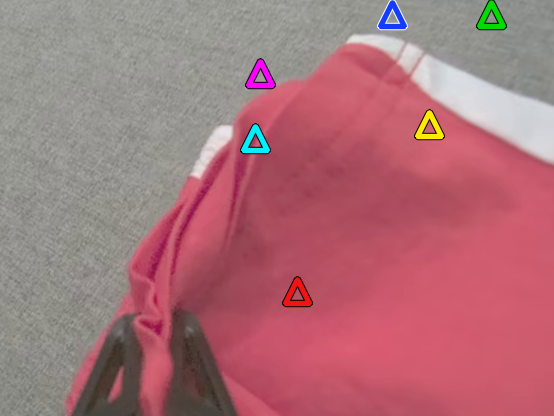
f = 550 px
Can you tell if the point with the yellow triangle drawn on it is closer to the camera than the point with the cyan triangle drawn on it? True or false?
False.

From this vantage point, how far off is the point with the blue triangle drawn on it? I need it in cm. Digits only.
21.3

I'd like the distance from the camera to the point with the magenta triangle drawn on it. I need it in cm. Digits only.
20.5

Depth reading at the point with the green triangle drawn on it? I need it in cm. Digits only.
20.8

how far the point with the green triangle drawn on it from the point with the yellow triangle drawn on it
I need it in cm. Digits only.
5.9

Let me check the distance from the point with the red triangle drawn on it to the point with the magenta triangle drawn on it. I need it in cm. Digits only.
9.1

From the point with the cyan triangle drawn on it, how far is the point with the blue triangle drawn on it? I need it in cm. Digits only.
9.1

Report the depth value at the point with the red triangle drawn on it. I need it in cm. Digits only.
14.7

